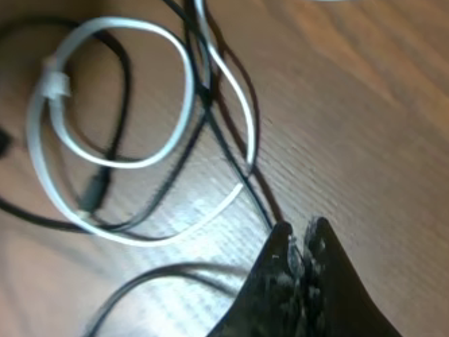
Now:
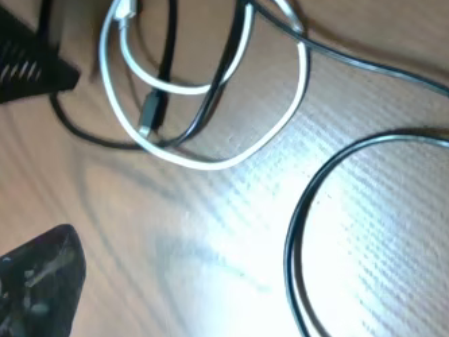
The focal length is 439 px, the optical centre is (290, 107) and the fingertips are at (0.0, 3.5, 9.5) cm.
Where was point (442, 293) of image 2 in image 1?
out of view
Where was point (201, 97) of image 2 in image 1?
[149, 179]
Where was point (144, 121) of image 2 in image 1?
[85, 201]
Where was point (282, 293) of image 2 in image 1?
out of view
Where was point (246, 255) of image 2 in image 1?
out of view
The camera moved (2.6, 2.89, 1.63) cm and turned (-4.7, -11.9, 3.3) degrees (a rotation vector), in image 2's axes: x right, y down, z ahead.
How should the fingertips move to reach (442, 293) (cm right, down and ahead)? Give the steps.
Same point in image 1: out of view, so can't triangulate
Estimated depth ≈ 20.3 cm
Right of the camera = (x - centre x) × depth / focal length = (442 - 290) × 20.3 / 439 = 7.0 cm
Down from the camera = (y - centre y) × depth / focal length = (293 - 107) × 20.3 / 439 = 8.6 cm
Offset = (right, down, depth) - fingertips = (7.0, 8.6, 20.3) - (0.0, 3.5, 9.5) = (7.0, 5.1, 10.8) cm
Would closing now pinch that exact spot? no
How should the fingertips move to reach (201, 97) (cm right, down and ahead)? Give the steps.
Same point in image 1: (149, 179)
Lens distortion: small
Corrected for the turn = (149, 179) rotated by (4.7, 11.9, -3.3) degrees = (249, 145)
Disparity in x = 249 - 201 = 48 px
Pixels from centre = 249 - 290 = -41 px
Depth = (focal length × move right - pixels from centre × move ahead) / disparity = (439 × 2.6 - (-41) × 1.63) / 48 = (1141.4 - (-66.83)) / 48 = 1208.23 / 48 = 25.2 cm
Right of the camera = (x - centre x) × depth / focal length = (201 - 290) × 25.2 / 439 = -5.1 cm
Down from the camera = (y - centre y) × depth / focal length = (97 - 107) × 25.2 / 439 = -0.6 cm
Offset = (right, down, depth) - fingertips = (-5.1, -0.6, 25.2) - (0.0, 3.5, 9.5) = (-5.1, -4.1, 15.7) cm
Would closing now pinch that exact spot? no
